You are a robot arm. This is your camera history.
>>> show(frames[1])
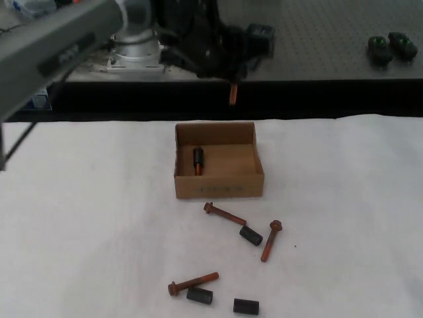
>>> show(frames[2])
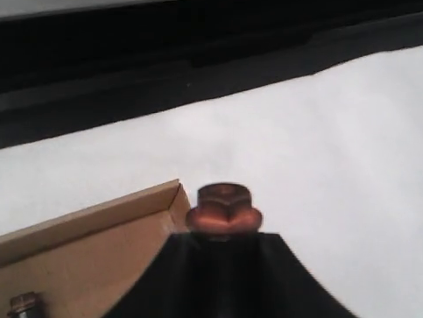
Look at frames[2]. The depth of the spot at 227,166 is 36.5 centimeters.
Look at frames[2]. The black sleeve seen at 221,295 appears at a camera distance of 10.7 centimeters.
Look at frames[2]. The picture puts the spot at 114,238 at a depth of 31.6 centimeters.
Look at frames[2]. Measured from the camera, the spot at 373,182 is 39.7 centimeters away.
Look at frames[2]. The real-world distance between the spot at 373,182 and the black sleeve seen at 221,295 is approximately 32.6 centimeters.
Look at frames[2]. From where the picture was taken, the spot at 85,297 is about 29.7 centimeters away.
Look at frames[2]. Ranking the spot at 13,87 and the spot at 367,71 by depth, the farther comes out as the spot at 367,71.
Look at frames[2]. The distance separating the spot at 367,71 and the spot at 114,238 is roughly 30.6 centimeters.
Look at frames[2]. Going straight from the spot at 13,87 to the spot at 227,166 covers 17.7 centimeters.
